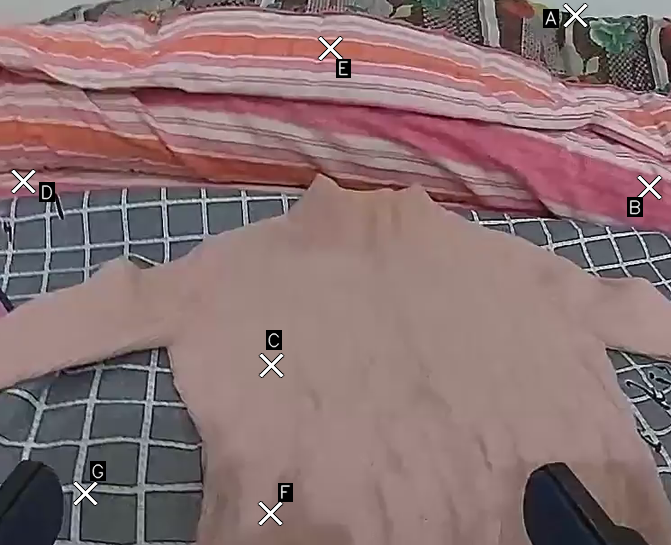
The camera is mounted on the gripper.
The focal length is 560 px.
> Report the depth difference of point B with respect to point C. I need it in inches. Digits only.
8.6
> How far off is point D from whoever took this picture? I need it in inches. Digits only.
24.8
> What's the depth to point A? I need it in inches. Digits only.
28.8
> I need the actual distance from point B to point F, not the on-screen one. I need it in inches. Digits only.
23.9
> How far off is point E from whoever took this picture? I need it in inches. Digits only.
24.2
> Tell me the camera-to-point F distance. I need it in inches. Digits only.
11.8
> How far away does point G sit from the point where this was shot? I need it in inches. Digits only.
11.9
